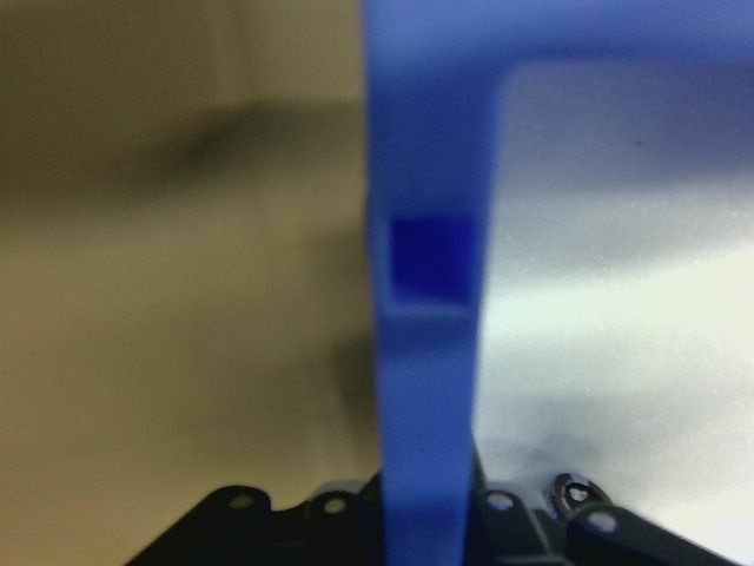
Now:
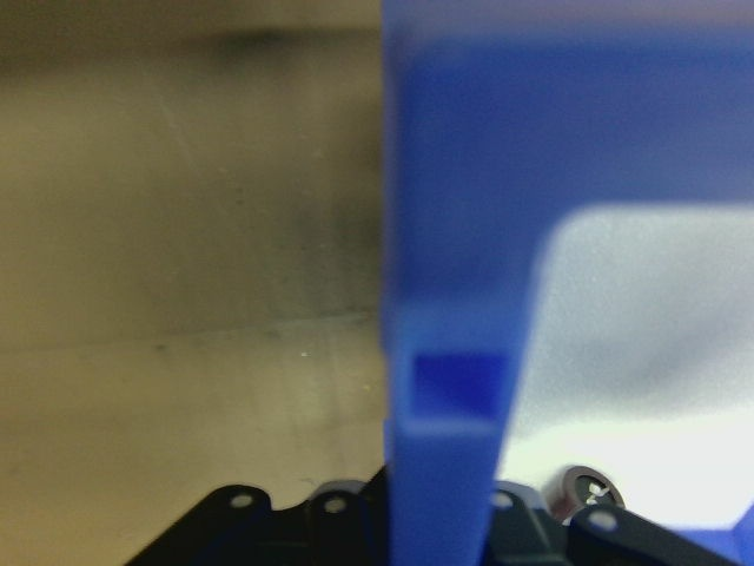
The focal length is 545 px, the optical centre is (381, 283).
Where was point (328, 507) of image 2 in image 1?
on the gripper
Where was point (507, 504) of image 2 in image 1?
on the gripper
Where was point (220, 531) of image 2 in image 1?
on the gripper
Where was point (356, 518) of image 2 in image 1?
on the gripper
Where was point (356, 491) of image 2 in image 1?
on the gripper
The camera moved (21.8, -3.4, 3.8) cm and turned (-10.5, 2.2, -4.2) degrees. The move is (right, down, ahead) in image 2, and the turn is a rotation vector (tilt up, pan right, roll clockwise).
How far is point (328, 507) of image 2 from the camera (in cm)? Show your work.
Same point in image 1: it moves with the camera, so can't triangulate
Depth ≈ 11.1 cm
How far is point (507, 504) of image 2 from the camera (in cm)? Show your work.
Same point in image 1: it moves with the camera, so can't triangulate
Depth ≈ 11.6 cm
